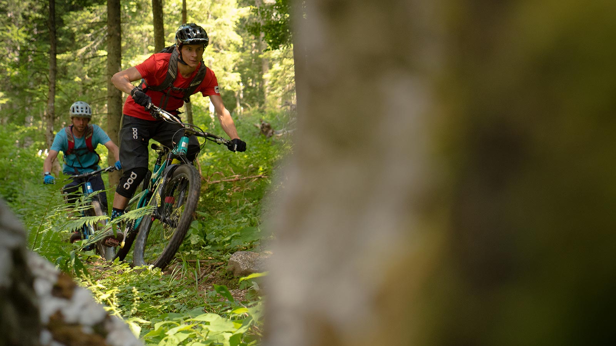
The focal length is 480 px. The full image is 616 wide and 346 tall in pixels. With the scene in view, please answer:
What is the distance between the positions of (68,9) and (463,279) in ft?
81.2

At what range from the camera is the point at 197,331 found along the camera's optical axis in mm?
1906

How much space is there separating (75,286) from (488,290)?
2.59 feet

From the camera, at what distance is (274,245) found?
2.68ft

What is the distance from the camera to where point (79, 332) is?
905mm

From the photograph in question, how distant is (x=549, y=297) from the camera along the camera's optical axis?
657mm

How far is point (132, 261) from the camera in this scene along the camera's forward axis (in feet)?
18.2

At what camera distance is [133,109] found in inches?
237

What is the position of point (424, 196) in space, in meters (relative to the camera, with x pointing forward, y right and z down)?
(0.69, 0.17, 0.03)

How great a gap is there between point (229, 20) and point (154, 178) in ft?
102

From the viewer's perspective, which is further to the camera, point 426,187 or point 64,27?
point 64,27

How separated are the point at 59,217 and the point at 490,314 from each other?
3948mm

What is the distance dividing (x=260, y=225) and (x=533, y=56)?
18.2 feet

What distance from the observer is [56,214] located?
393 centimetres

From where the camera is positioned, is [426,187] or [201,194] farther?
[201,194]

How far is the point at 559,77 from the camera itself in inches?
24.4

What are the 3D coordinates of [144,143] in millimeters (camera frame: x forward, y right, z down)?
(6023, -2049, -374)

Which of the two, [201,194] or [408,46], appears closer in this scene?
[408,46]

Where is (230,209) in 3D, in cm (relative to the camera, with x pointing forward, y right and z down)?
(777, -126, 59)

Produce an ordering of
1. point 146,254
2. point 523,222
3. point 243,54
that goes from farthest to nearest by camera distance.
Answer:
point 243,54
point 146,254
point 523,222

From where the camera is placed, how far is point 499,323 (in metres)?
0.67

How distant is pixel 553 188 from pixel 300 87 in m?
0.43

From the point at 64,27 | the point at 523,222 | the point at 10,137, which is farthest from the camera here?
the point at 64,27
